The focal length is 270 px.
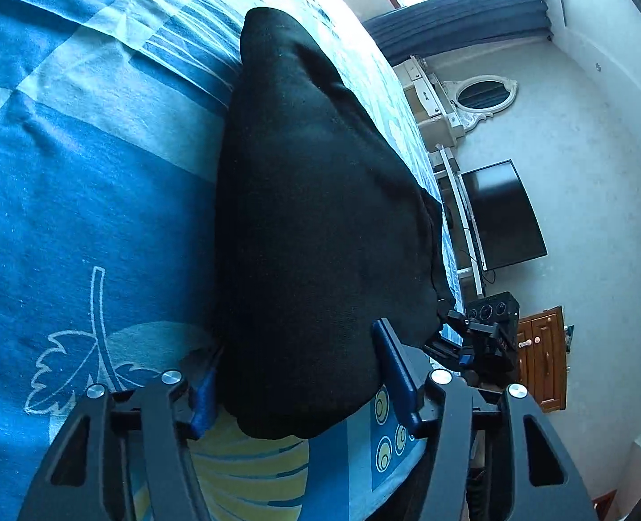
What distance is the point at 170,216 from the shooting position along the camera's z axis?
3.82 inches

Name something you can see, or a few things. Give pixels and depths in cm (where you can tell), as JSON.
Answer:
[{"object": "dark television", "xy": [504, 216], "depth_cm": 168.9}, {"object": "blue patterned bed sheet", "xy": [63, 212]}, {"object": "oval mirror", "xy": [484, 93]}]

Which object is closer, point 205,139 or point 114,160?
point 114,160

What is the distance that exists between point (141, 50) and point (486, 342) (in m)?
0.371

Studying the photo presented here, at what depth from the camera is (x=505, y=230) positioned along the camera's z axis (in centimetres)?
166.0

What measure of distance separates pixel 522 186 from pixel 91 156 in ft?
7.698

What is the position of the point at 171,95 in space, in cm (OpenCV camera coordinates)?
(-7.4, -8.3, 10.4)

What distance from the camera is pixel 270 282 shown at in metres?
0.090

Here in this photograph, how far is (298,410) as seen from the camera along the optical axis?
0.080 metres

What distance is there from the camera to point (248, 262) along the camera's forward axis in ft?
0.299

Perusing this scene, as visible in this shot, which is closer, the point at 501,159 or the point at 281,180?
the point at 281,180

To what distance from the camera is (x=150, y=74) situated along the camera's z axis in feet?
0.308

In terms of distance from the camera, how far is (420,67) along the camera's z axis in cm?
221.7

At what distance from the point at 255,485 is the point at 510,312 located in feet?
1.057

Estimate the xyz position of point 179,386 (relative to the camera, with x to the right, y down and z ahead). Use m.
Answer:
(-0.042, 0.038, 0.068)

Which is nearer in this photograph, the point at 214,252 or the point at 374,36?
the point at 214,252

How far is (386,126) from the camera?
1.708 ft

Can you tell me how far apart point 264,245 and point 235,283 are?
17 millimetres
